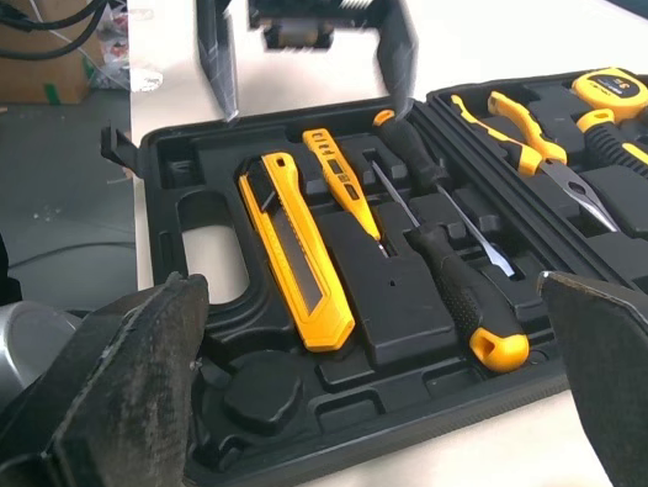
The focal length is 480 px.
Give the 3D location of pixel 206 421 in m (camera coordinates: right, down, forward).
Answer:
(-0.044, 0.066, 0.183)

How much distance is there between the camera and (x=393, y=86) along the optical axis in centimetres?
25.1

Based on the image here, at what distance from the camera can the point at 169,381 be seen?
0.078 metres

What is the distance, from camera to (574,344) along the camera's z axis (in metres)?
0.085

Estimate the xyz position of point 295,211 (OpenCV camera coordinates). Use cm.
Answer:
(-1.5, -1.7, 25.3)

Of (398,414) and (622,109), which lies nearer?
(398,414)

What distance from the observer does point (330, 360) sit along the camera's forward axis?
0.664 ft

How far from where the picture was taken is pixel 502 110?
0.346 meters

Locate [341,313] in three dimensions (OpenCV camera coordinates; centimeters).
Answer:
(0.8, 3.0, 20.7)

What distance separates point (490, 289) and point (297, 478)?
0.376 feet

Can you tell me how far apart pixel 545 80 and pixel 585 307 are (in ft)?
1.130

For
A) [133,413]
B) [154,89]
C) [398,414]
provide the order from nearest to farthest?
[133,413] → [398,414] → [154,89]

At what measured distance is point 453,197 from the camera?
0.276 meters

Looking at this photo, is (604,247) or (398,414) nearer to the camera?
(398,414)

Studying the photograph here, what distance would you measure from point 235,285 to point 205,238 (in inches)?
1.75

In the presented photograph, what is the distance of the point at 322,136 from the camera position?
1.054 feet

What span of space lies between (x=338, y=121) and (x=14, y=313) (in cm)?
26.8

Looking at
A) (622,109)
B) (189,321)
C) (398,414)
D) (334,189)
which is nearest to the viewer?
(189,321)

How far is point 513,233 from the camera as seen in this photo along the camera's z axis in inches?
9.82

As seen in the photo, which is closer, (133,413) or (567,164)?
(133,413)

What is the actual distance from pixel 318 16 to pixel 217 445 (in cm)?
20.8

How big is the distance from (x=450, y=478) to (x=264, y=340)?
9.0 centimetres

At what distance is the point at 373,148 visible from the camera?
30.7 cm
